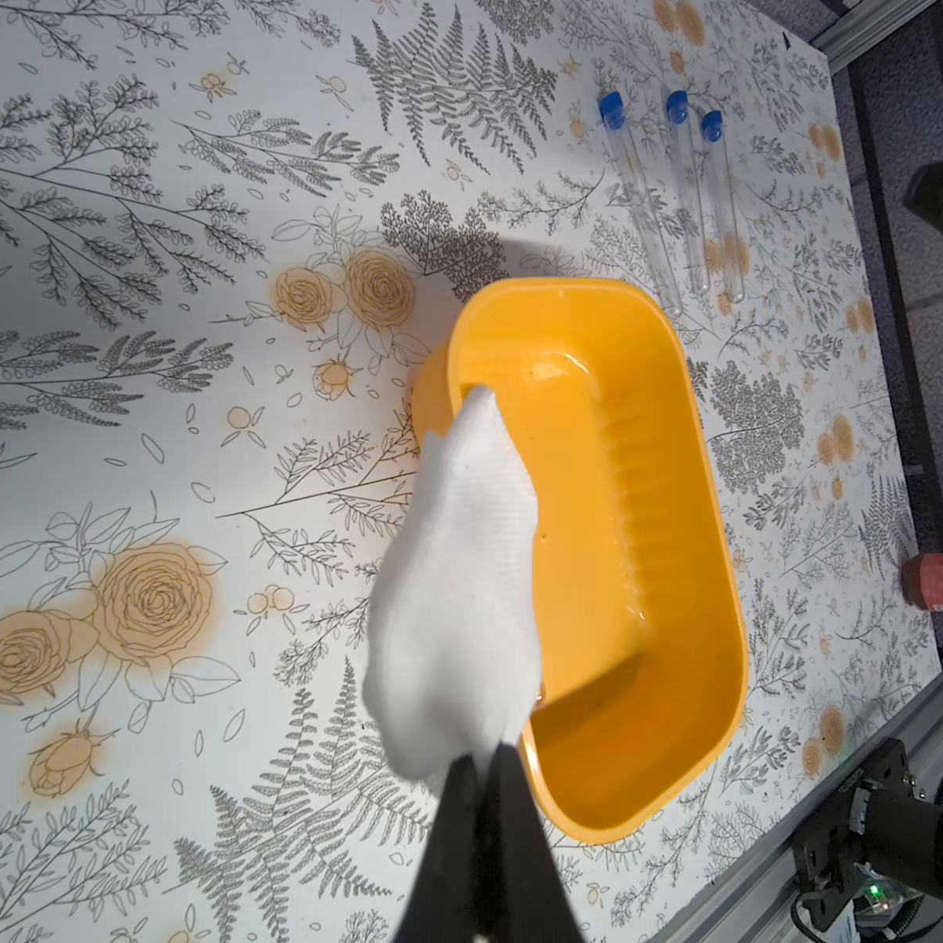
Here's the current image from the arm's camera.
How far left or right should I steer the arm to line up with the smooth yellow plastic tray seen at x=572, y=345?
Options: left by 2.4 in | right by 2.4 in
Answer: right by 2.4 in
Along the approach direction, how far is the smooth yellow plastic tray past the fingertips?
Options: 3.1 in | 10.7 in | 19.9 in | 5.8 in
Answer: 10.7 in
